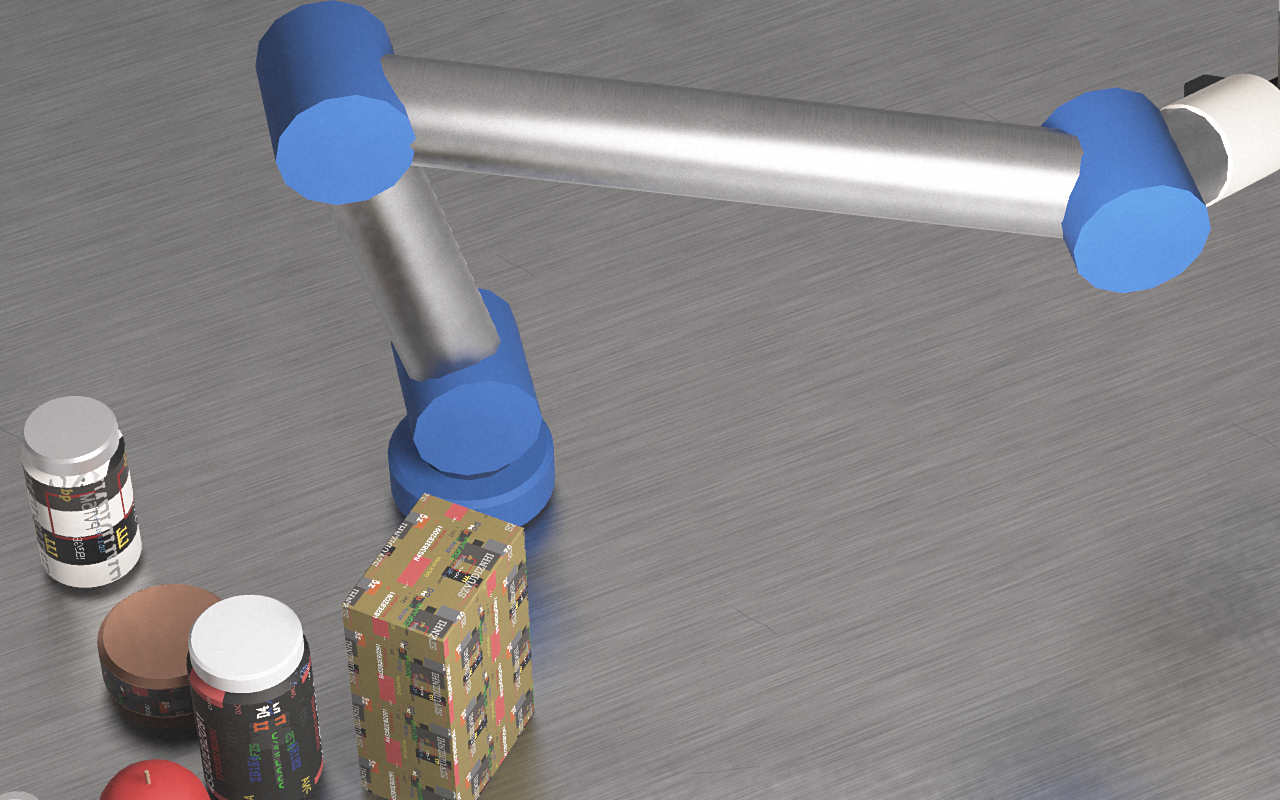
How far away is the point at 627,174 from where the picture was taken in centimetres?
207.6

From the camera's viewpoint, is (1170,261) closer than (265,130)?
Yes

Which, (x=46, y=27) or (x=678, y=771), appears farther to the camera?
(x=46, y=27)

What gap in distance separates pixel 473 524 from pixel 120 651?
0.257 metres

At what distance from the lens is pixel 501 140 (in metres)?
2.068

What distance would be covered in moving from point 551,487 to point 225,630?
1.003 ft

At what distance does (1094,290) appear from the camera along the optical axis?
2458 mm

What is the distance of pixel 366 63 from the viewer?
2068mm

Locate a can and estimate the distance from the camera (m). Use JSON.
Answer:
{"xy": [151, 648], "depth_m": 2.197}

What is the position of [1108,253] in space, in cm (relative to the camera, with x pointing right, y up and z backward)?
(26.6, 8.3, -206.3)

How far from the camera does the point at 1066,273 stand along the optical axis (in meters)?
2.471

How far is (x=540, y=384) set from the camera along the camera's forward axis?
7.884 feet

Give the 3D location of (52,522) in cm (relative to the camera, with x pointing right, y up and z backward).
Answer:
(-36.1, -7.5, -223.6)

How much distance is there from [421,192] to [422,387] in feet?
0.494

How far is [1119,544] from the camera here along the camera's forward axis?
7.519 ft

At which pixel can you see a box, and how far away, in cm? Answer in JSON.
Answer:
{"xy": [440, 654], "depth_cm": 203.3}

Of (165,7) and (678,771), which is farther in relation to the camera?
(165,7)

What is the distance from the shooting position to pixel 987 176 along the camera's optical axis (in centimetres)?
206.2

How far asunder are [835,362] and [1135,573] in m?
0.264
